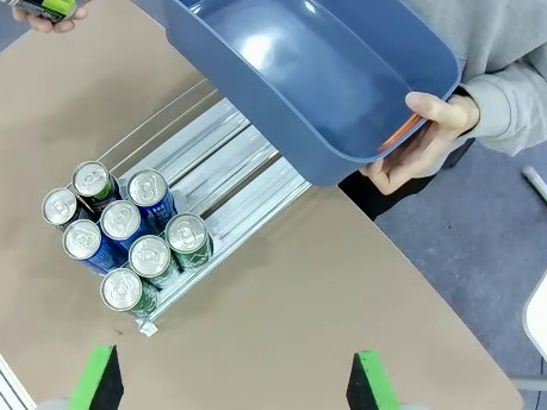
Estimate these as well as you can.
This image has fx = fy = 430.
Is the green can at (187,235) thinner than 3 centimetres across? (yes/no)
no
To reach the blue-and-white can at (84,241), which way would the blue bin at (317,53) need to slide across the image, right or left?
left
In this photo, with respect to the green can at (187,235), does the blue bin at (317,53) appear left or right?
right
Ignoring horizontal offset, is the blue-and-white can at (84,241) down or up from the blue bin at (317,53) in the frame?
down
